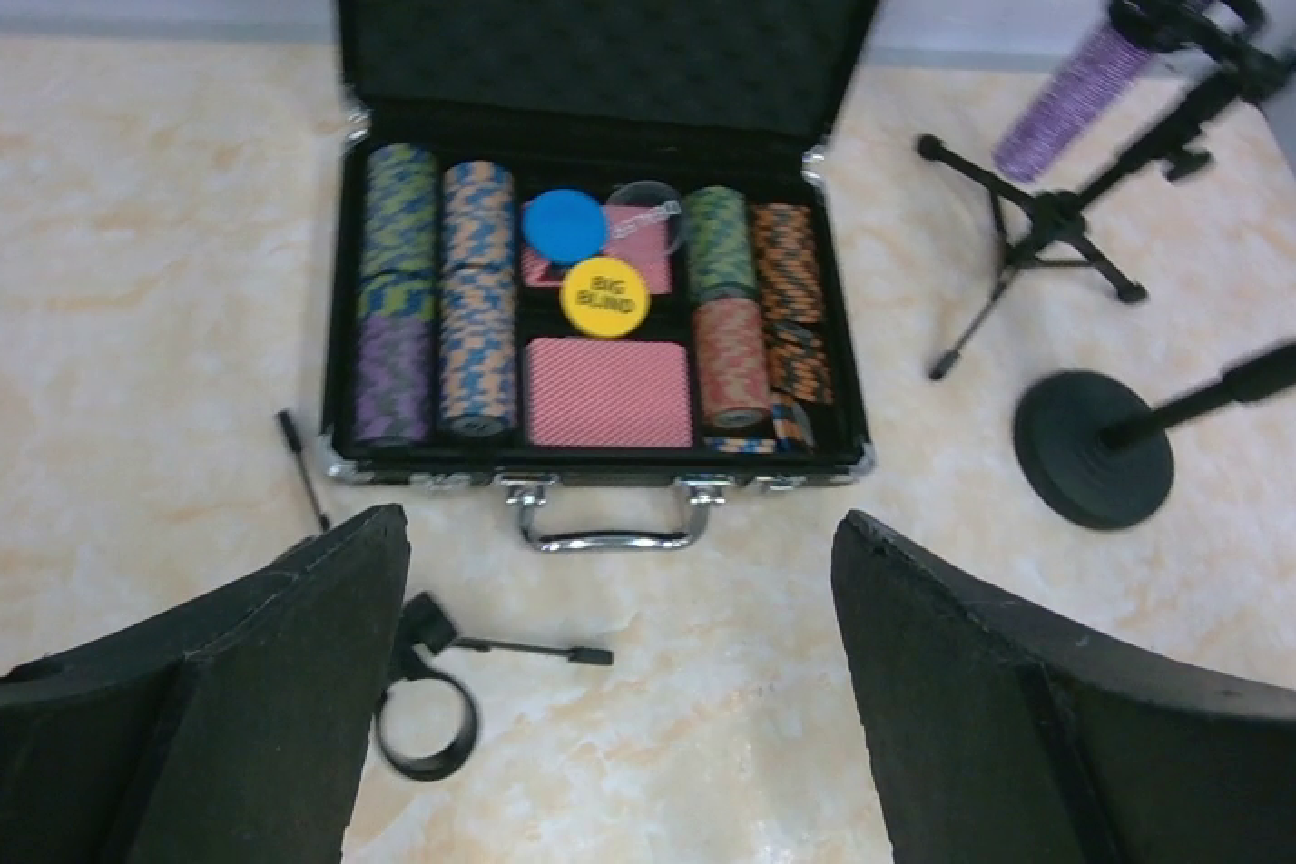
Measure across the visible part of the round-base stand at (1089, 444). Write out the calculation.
True size ≈ 10.5 cm
Endpoints: (1052, 377), (1134, 524)
Size in pixels = sqrt((1134 - 1052)^2 + (524 - 377)^2) = 168 px
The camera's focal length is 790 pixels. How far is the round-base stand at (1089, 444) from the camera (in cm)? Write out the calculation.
Distance from the camera = focal length * true size / size in pixels = 790 * 10.5 / 168 = 49.4 cm
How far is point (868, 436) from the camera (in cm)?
44.9
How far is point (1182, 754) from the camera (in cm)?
5.5
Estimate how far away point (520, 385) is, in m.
0.436
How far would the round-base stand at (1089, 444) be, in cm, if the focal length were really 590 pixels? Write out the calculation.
Distance from the camera = focal length * true size / size in pixels = 590 * 10.5 / 168 = 36.9 cm
